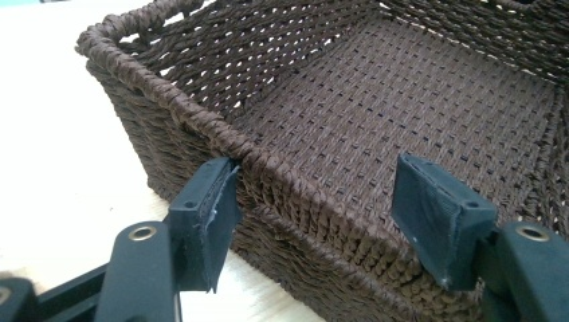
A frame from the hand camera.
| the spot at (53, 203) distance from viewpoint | 202 mm |
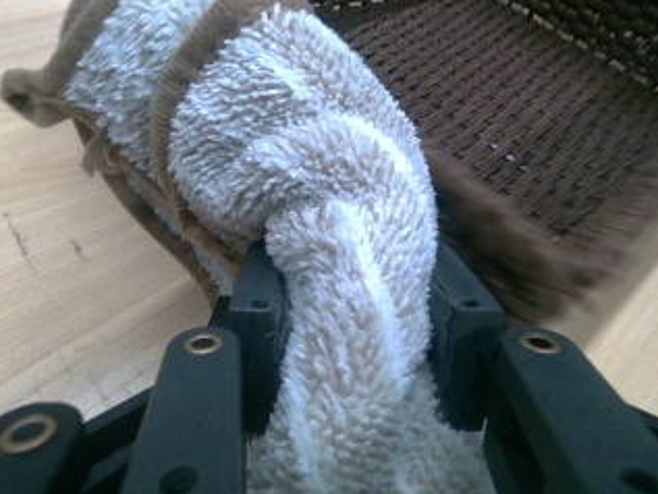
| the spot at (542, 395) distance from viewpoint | 63 mm |
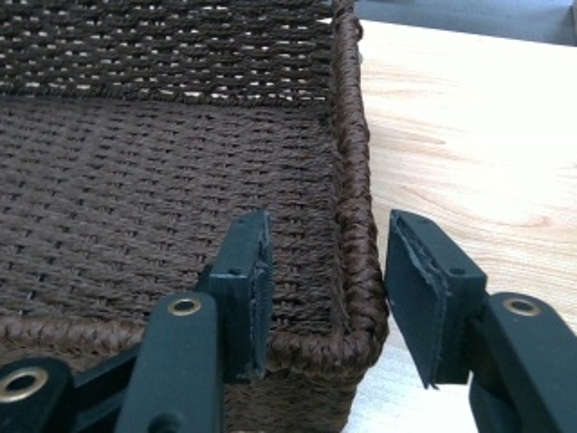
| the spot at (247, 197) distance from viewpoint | 267 mm |
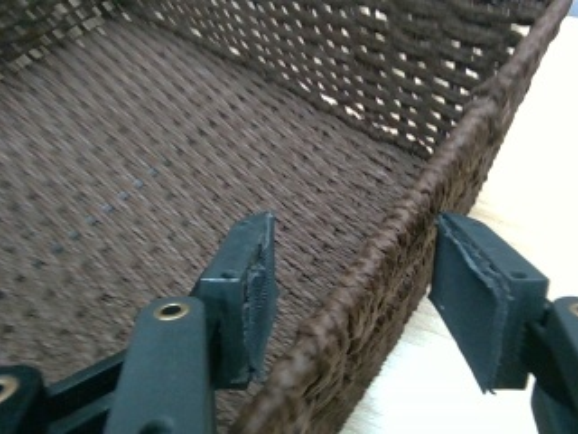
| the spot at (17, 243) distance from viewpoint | 234 mm |
